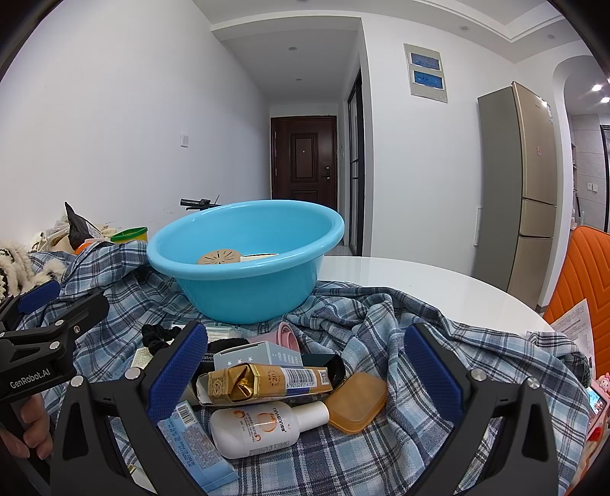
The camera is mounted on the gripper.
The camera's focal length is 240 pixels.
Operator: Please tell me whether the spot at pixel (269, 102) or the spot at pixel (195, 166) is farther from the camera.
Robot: The spot at pixel (269, 102), I'd say.
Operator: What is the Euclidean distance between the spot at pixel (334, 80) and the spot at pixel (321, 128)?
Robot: My estimate is 1.2 metres.
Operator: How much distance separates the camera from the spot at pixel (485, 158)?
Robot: Its depth is about 1.3 metres.
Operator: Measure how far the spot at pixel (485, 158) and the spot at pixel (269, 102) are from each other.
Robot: Around 3.7 metres, point to point.
